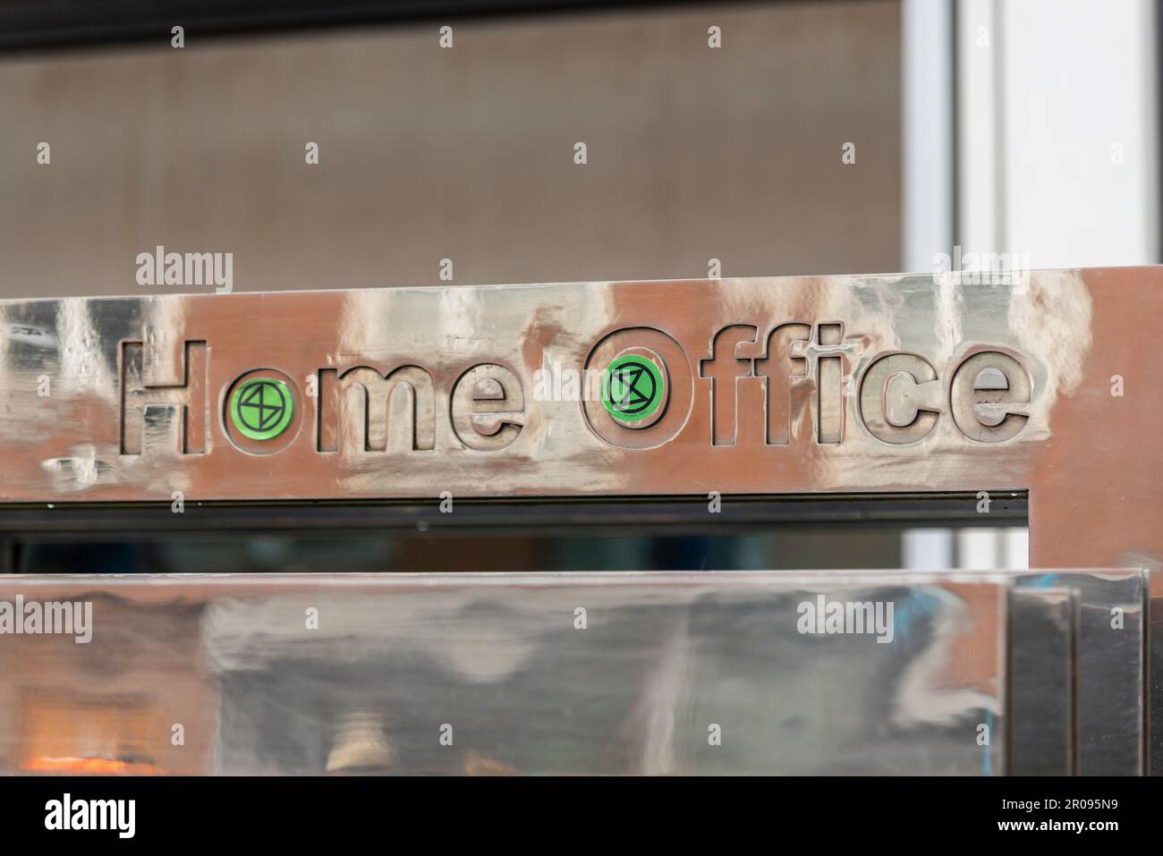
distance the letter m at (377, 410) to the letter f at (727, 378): 259mm.
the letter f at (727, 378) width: 38mm.
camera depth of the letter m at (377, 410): 1209mm.
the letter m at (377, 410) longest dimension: 86mm.
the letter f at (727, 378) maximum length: 87mm.
